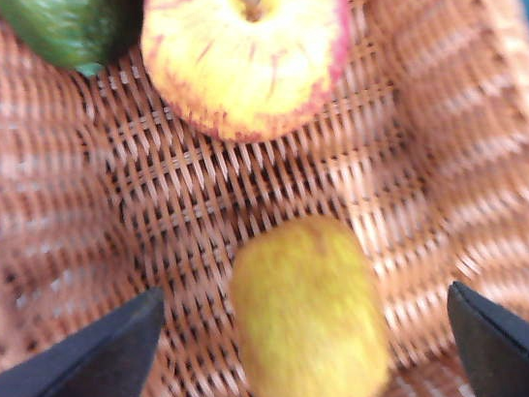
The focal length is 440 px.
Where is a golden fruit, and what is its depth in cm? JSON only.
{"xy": [309, 318], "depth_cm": 13.7}
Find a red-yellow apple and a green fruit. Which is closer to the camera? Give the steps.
Red-yellow apple: at (244, 40), depth ≈ 12.7 cm
Green fruit: at (63, 8), depth ≈ 14.8 cm
Depths: 12.7 < 14.8
Answer: red-yellow apple
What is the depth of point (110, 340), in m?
0.094
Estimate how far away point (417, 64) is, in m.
0.185
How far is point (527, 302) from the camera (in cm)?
17.1
